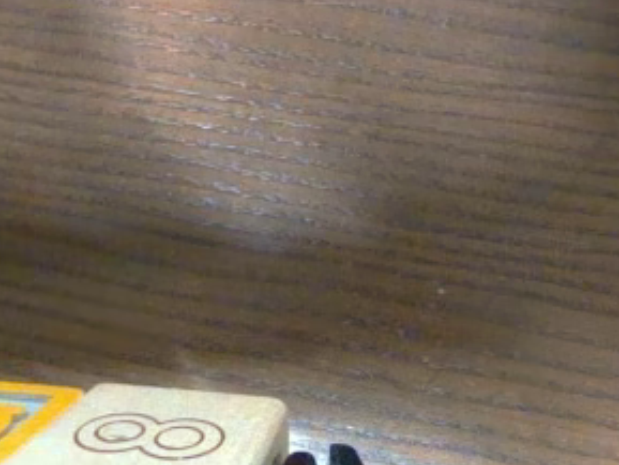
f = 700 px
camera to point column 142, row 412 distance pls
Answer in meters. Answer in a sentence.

The camera sees point column 142, row 412 at a depth of 0.097 m.

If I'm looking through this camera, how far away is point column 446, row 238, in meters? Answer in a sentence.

Point column 446, row 238 has a depth from the camera of 0.138 m.

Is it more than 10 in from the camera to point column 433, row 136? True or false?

false

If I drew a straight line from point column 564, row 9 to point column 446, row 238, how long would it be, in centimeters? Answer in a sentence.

The 3D distance between point column 564, row 9 and point column 446, row 238 comes to 5.1 cm.

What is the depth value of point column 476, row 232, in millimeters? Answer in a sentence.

Point column 476, row 232 lies at roughly 138 mm from the camera.

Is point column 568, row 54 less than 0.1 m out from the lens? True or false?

false

